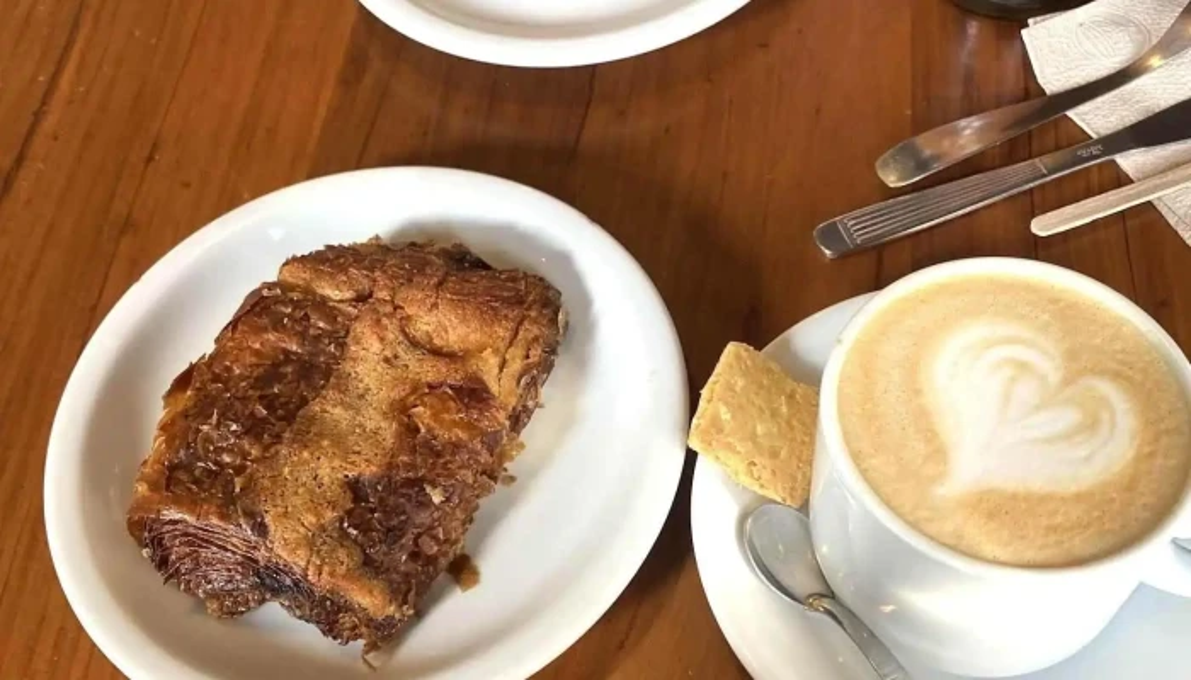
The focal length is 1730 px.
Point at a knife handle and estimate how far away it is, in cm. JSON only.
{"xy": [958, 196], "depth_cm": 50.1}
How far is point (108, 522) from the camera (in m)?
0.463
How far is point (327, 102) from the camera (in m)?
0.548
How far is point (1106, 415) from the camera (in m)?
0.391
